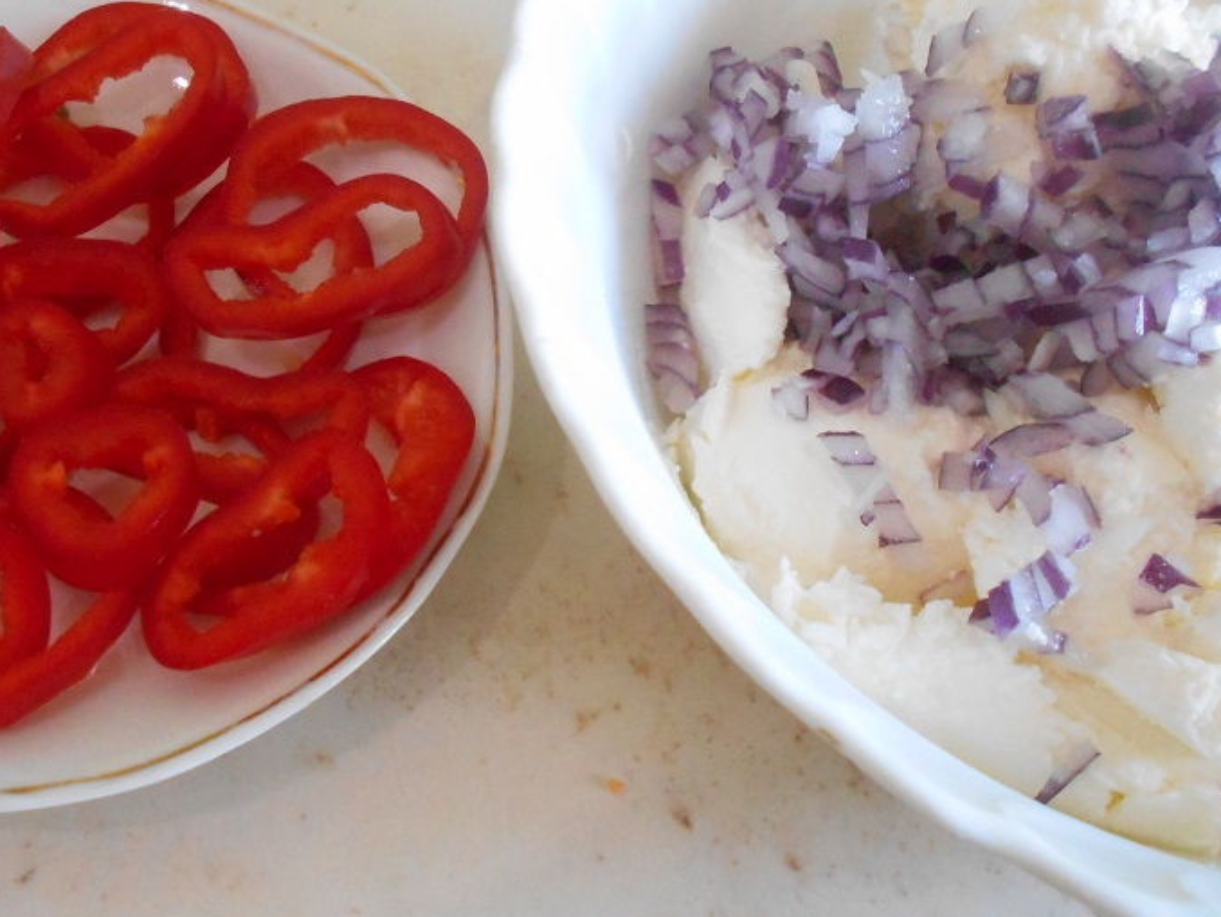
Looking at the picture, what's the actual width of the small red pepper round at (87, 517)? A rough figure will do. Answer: 34 mm
